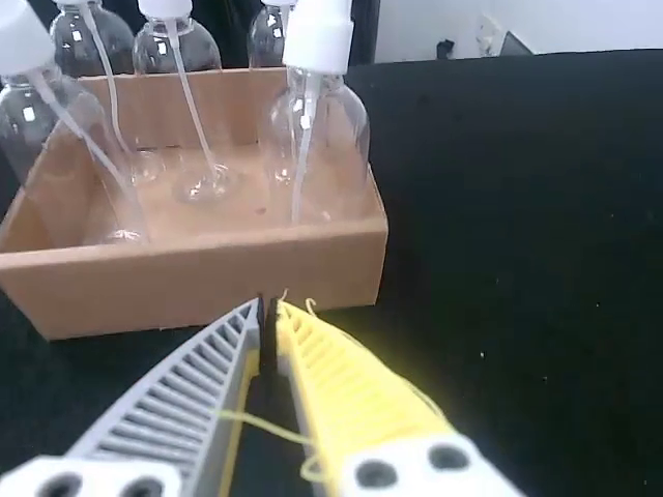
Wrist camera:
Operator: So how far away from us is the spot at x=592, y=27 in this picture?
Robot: Approx. 41.2 in
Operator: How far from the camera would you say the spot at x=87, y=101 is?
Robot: Approx. 7.3 in
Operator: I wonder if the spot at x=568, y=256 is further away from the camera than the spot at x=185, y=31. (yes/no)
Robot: Yes
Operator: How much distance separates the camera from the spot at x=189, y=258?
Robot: Approx. 7.5 in
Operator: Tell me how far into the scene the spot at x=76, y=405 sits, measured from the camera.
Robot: Approx. 7.8 in
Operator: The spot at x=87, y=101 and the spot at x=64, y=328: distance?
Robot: Approx. 4.0 in
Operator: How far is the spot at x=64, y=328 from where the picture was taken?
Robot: Approx. 8.5 in
